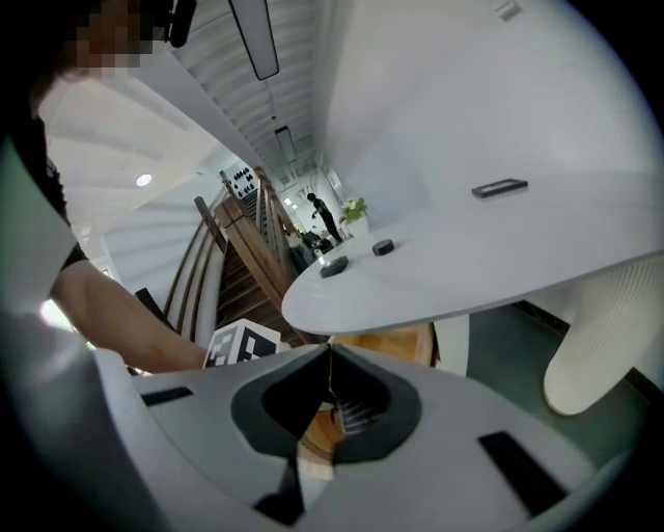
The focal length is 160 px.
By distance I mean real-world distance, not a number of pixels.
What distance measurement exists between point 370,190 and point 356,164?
0.40 m

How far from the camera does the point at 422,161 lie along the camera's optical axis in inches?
34.45

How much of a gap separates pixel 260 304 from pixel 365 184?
201.2cm

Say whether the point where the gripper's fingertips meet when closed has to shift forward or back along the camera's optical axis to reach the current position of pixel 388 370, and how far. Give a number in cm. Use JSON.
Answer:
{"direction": "back", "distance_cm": 4.3}

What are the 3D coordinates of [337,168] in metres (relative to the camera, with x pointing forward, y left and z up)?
(2.565, -0.064, 1.764)

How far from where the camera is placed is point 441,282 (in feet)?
0.56

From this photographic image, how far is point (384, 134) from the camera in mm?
1027

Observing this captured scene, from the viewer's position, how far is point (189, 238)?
1988mm

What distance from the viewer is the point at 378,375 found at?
0.06 m

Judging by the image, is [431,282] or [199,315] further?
[199,315]

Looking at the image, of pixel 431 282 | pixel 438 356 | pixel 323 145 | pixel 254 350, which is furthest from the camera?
pixel 323 145

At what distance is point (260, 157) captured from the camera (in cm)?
236.9

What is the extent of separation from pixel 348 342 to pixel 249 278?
2.06 metres

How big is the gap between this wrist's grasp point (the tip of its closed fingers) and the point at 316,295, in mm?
224

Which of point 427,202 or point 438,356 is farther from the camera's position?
point 427,202

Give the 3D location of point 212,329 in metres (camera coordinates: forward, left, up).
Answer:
(1.584, 1.520, -0.791)

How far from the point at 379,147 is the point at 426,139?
59.3 cm

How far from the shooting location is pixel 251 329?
6.17 inches

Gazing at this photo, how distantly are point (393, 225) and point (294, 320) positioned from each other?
1.448ft

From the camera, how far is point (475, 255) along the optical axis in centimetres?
17.3

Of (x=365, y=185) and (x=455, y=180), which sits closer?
(x=455, y=180)

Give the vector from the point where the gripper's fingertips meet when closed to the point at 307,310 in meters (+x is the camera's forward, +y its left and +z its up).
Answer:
(0.182, 0.043, -0.030)

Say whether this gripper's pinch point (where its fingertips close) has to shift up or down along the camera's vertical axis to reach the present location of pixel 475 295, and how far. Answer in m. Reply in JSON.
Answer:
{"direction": "up", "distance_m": 0.023}

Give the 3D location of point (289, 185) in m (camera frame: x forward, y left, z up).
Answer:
(4.385, 1.350, 2.476)

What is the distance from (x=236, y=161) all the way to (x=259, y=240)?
21.051 ft

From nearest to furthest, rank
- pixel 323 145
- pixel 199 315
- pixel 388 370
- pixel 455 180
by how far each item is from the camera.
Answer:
pixel 388 370, pixel 455 180, pixel 199 315, pixel 323 145

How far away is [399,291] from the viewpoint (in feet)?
0.66
